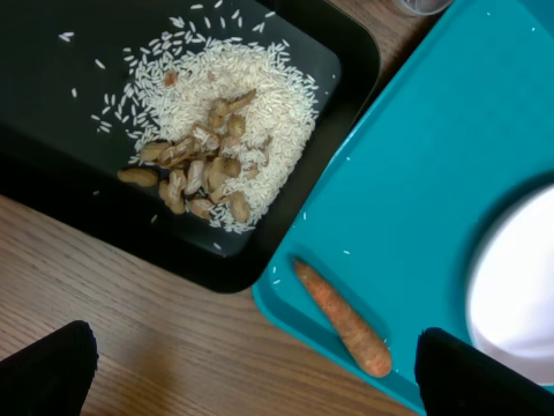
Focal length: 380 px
range to pixel (457,83) (cm): 27.5
farthest of pixel (322,88) and pixel (354,369): pixel (354,369)
pixel (121,384) depth estimate (cm): 30.0
d(pixel (322,88), pixel (354,369)) (cm): 22.2
est. distance pixel (70,31) to pixel (121,384) (cm): 26.6
depth of pixel (156,47) (cm): 23.7
depth of pixel (70,31) (cm): 22.7
